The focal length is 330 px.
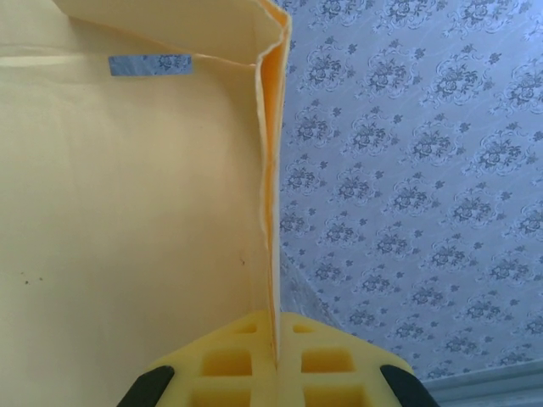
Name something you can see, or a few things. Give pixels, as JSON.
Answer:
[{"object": "small blue strip", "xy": [151, 64]}]

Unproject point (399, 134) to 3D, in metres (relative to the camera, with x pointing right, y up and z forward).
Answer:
(0.184, 0.101, 0.479)

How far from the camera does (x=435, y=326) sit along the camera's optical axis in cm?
58.7

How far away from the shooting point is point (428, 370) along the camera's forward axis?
2.064 feet

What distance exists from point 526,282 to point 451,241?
5.01 inches

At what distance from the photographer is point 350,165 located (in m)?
0.521

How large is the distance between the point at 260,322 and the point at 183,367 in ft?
0.080

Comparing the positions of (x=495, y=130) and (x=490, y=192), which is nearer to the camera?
(x=495, y=130)

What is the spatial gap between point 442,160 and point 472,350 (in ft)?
1.174

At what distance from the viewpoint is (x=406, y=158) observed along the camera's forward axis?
1.607 ft

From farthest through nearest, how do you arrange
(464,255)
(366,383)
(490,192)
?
(464,255), (490,192), (366,383)

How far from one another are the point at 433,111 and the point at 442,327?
1.244 feet

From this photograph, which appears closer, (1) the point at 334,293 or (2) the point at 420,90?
(2) the point at 420,90

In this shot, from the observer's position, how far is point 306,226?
1.934 feet

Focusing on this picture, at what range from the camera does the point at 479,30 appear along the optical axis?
40.2 centimetres

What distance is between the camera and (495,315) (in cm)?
54.2

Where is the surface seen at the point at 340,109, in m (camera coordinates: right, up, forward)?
(0.101, 0.140, 0.492)

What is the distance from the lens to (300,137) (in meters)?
0.528
